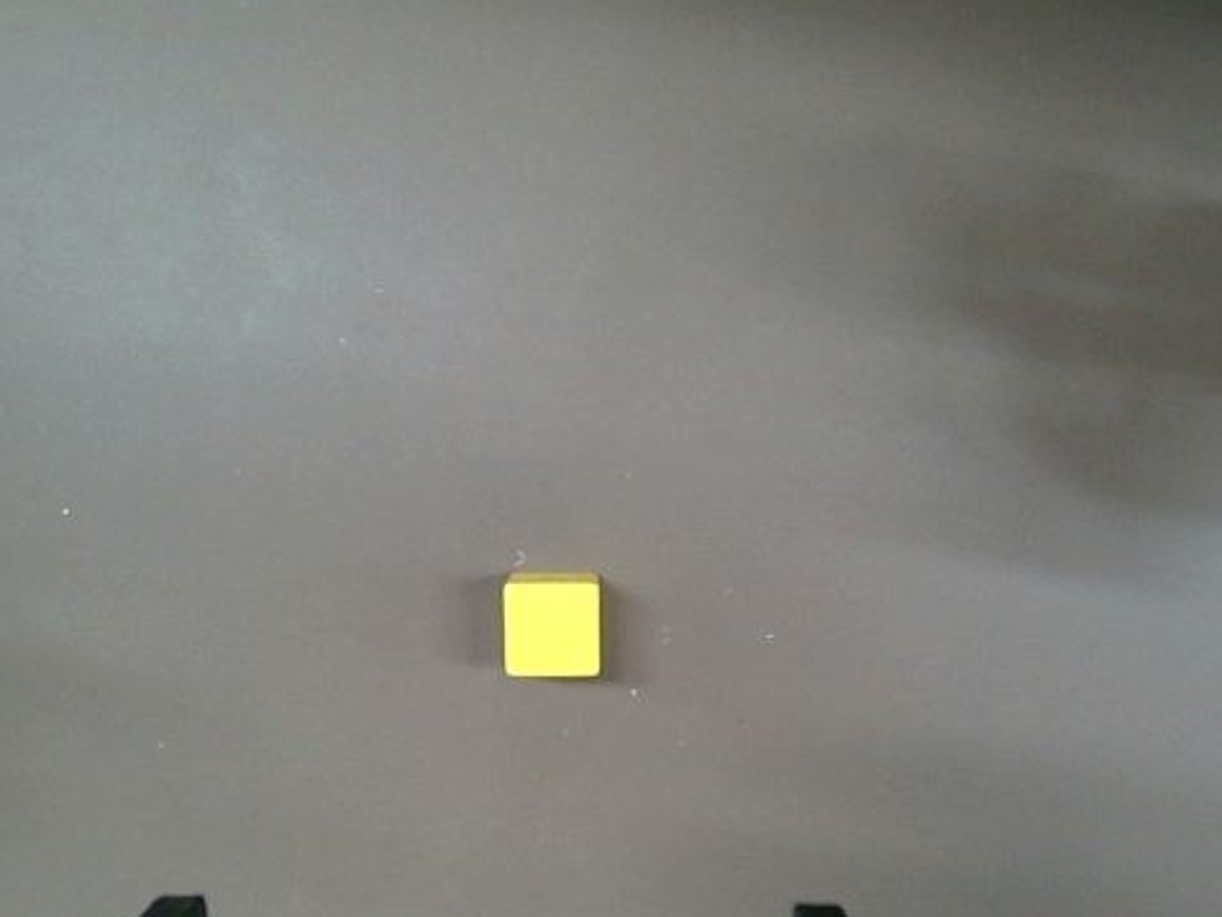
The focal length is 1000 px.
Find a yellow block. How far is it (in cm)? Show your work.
Pixel: (554, 608)
Endpoints: (550, 575), (550, 677)
Size in pixels = 677 - 575 = 102 px
Real size: about 5.3 cm
Distance = focal length * real size / size in pixels = 1000 * 5.3 / 102 = 52.0 cm
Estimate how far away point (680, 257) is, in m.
0.541
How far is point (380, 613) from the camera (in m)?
0.570
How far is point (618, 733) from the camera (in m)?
0.572
